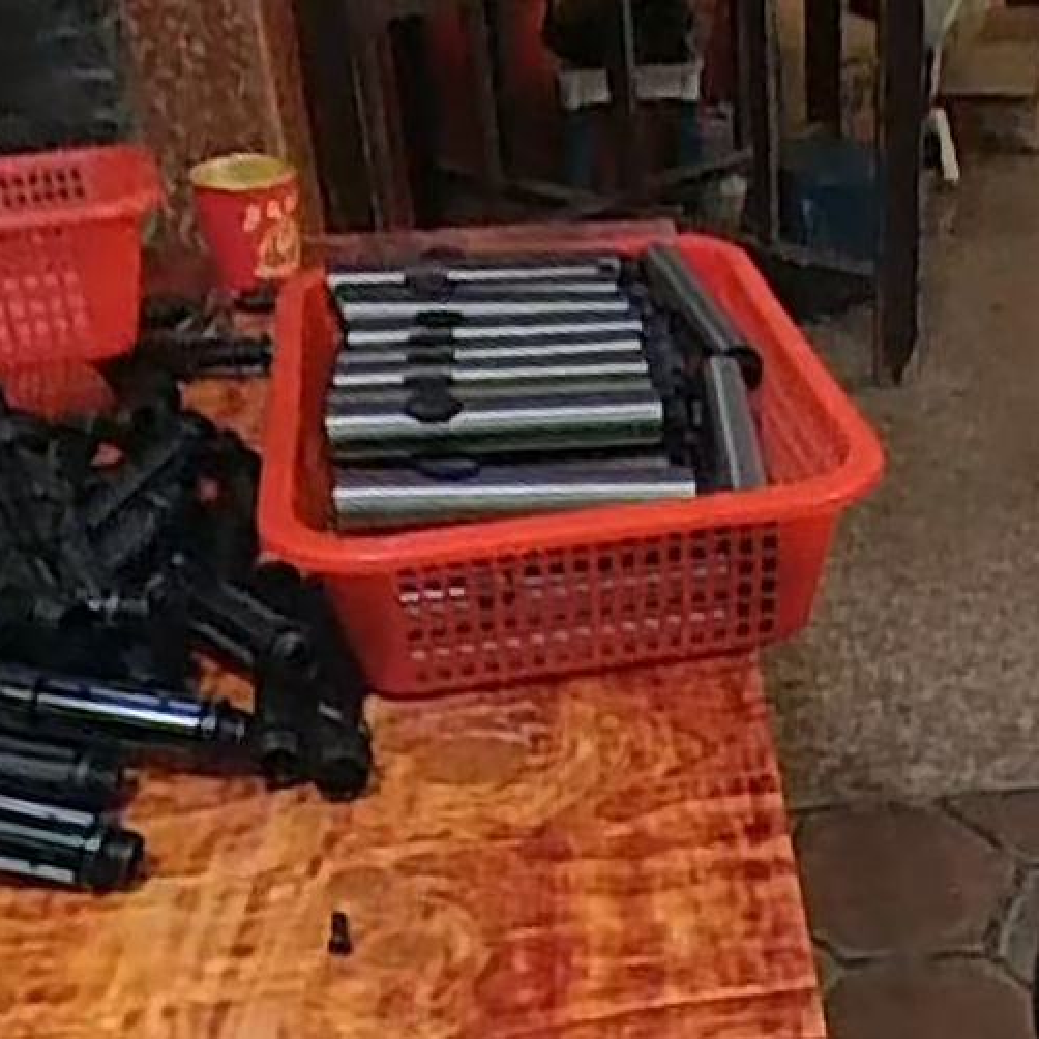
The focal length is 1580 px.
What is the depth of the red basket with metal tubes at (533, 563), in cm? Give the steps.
Endpoints: (259, 471), (884, 467)
Real size ≈ 29.6 cm
Size in the image = √((884 − 259)² + (471 − 467)²) = 625 px
Depth = focal length × real size ÷ size in the image = 1580 × 29.6 ÷ 625 = 74.8 cm
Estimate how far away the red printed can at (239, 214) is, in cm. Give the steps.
Endpoints: (245, 152), (245, 291)
Real size ≈ 9.3 cm
Size in the image = 291 − 152 = 139 px
Depth = focal length × real size ÷ size in the image = 1580 × 9.3 ÷ 139 = 105.7 cm
